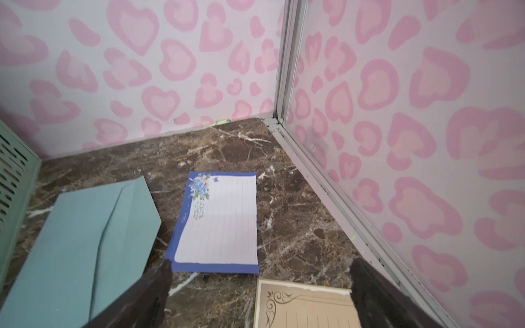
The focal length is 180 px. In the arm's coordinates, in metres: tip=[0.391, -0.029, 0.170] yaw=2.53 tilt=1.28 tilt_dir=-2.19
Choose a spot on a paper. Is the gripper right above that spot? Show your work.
Paper: at (214, 239)
Going straight down, the gripper lands at: (254, 326)
Gap right in the image ≈ -0.060 m
Gap up in the image ≈ 0.086 m
Image right, in the arm's axes = (cos(yaw), sin(yaw)) = (cos(2.53), sin(2.53)) = (-0.819, 0.574)
Image up, in the arm's axes = (-sin(yaw), cos(yaw)) = (-0.574, -0.819)
Move = gap right × image right + gap up × image up = -0.060 × (-0.819, 0.574) + 0.086 × (-0.574, -0.819) = (0.000, -0.105) m
Target = tip + move = (0.391, -0.029) + (0.000, -0.105) = (0.391, -0.134) m
Length of the move = √(0.000² + (-0.105)²) = 0.105 m
Lined up (within 0.02 m)? 0.105 ≥ 0.02, so no
